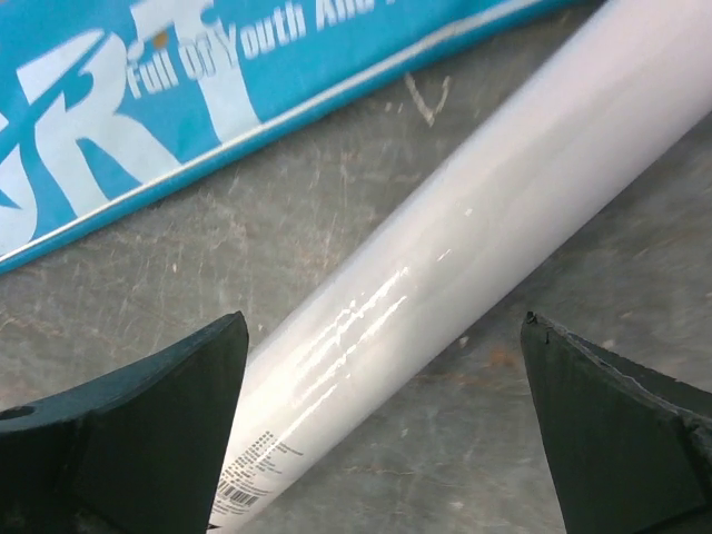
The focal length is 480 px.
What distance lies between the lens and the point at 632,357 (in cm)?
22.8

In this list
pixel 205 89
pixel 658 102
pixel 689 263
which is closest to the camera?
pixel 658 102

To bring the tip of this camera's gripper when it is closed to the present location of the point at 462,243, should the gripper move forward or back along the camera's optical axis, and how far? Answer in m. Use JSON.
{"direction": "forward", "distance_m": 0.050}

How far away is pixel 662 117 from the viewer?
0.183 metres

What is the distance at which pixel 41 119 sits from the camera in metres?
0.311

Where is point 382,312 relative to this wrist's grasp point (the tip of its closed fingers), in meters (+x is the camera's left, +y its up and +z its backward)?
(-0.003, -0.002, -0.057)

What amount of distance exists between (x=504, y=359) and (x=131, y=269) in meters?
0.246

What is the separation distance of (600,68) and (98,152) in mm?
279

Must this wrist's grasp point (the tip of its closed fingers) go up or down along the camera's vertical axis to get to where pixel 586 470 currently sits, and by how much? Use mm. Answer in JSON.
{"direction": "down", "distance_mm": 26}

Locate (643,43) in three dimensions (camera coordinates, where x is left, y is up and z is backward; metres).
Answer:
(-0.112, 0.087, -0.178)

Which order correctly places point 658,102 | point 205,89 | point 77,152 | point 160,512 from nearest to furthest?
1. point 160,512
2. point 658,102
3. point 205,89
4. point 77,152

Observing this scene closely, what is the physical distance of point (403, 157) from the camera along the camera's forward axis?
0.270m

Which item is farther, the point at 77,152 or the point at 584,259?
the point at 77,152

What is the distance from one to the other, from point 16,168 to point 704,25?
0.376 meters

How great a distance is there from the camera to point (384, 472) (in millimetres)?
268

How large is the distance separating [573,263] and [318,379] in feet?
0.459

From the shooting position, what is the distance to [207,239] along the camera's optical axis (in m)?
0.311

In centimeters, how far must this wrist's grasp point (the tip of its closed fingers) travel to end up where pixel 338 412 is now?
8.5

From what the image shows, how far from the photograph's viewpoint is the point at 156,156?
0.293 m

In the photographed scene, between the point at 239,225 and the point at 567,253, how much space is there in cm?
19.2

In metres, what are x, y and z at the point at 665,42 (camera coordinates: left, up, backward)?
(-0.119, 0.086, -0.175)

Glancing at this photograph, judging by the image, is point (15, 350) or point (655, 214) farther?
point (15, 350)

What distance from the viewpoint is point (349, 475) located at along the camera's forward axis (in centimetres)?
27.5

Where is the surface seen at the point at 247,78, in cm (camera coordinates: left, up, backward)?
(5.9, 10.3, -26.7)

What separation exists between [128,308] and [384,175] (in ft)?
0.637

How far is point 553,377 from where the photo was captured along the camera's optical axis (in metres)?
0.118
